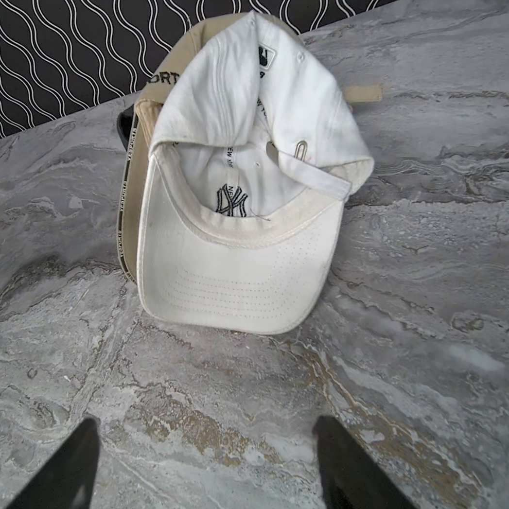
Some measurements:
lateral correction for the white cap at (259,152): right
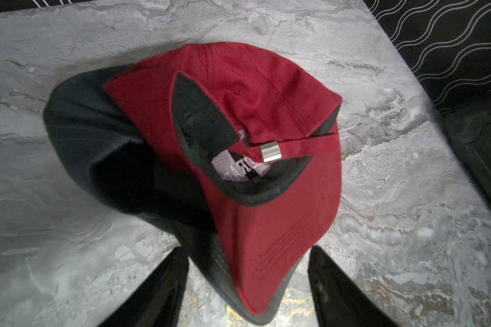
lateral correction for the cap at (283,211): right
